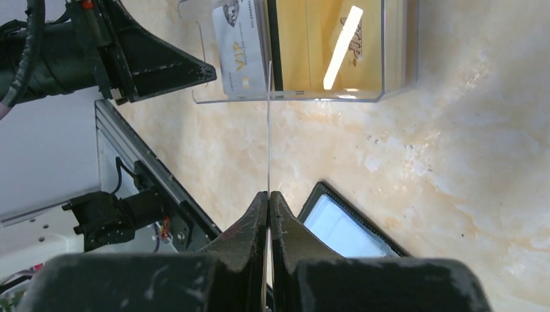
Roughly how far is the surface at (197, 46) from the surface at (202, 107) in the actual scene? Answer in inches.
about 3.0 in

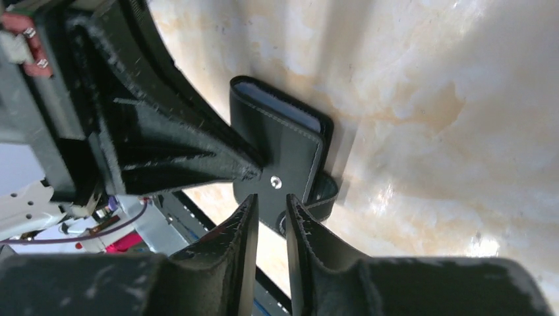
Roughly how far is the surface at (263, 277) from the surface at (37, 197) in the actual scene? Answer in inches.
about 13.6 in

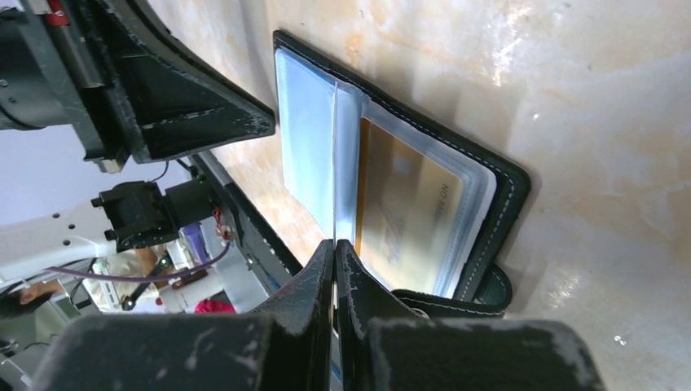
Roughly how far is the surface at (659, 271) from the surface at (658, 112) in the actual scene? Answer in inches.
about 1.5 in

